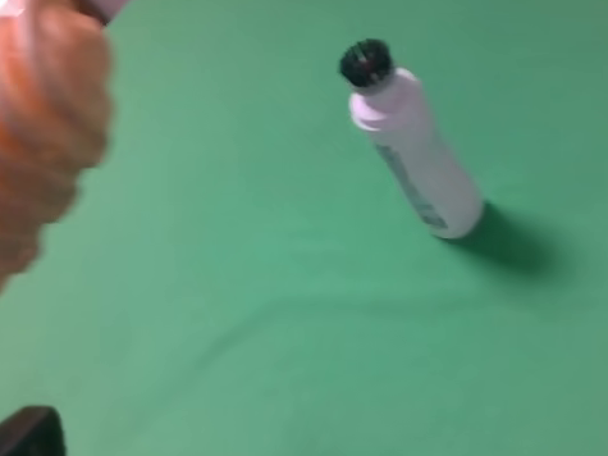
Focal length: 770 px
- How far in front of the tool tip does the green cloth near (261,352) sit along the gripper's pointing direction, ignoring sideways offset? Answer in a sentence.
- The green cloth is 14.0 inches ahead.
- how far left-right is the green cloth relative to the hand
Tell me briefly.
- Roughly 2.3 inches left for the green cloth.
